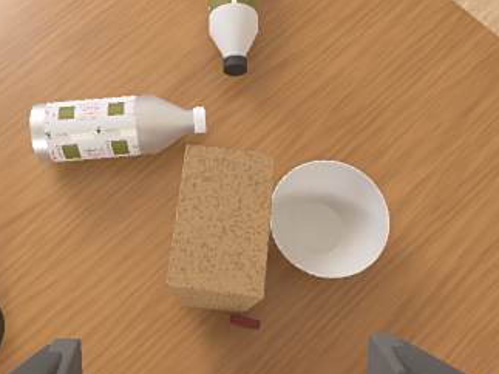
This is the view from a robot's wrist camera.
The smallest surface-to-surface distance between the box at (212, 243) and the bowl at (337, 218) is 14 millimeters.
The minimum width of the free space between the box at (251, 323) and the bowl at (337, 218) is 66 millimeters.
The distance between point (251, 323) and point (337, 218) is 170 millimeters.
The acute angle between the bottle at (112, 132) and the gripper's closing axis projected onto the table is 4 degrees.
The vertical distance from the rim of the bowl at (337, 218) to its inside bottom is 59 millimeters.
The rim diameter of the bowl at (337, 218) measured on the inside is 124 millimeters.
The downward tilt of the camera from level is 73 degrees.
